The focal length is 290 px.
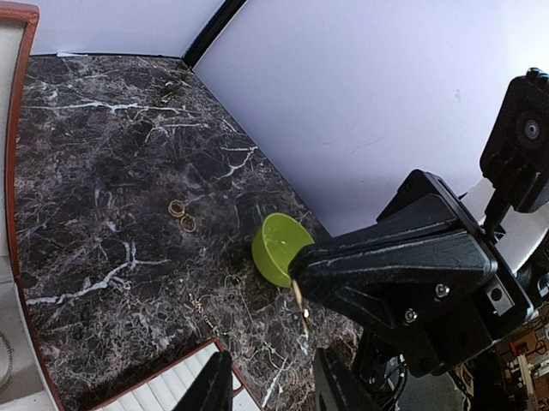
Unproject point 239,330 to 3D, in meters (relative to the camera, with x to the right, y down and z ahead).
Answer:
(-0.033, 0.147, 0.331)

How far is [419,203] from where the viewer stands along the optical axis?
123 mm

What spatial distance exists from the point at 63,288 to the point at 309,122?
22.15 inches

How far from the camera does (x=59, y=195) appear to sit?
10.42 inches

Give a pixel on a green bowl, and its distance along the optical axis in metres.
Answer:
(280,248), 0.449 metres

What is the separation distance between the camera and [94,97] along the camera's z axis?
0.38 metres

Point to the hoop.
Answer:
(297, 294)

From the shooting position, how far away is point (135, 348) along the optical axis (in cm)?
23.7

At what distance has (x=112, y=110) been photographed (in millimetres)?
388

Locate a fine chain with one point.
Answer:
(199, 306)

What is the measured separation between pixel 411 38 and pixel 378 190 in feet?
1.09

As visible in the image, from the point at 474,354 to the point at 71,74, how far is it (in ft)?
1.84

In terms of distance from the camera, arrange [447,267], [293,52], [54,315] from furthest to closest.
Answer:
[293,52]
[54,315]
[447,267]

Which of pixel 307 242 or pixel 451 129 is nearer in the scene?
pixel 307 242

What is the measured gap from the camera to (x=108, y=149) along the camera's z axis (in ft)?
1.14

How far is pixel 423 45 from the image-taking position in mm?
470

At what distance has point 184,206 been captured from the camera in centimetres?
38.4

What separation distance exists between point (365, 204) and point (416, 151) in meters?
0.16

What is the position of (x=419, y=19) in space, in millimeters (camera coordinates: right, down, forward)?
(306, -377, 452)

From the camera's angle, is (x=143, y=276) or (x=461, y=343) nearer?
(x=461, y=343)
